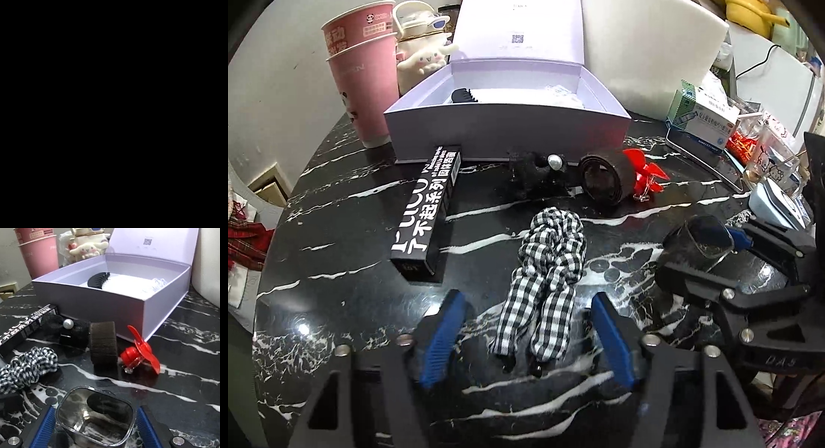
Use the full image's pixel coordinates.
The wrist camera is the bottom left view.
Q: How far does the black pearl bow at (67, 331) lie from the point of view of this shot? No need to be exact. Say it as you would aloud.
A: eighteen centimetres
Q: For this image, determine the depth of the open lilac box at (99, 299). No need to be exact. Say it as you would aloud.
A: twenty centimetres
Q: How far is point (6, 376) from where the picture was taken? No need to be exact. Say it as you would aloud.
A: fourteen centimetres
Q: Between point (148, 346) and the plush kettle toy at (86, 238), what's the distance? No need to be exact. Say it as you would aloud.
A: thirty-six centimetres
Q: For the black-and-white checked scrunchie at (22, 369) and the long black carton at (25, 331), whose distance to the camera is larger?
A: the long black carton
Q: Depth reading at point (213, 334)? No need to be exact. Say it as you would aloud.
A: twenty-one centimetres
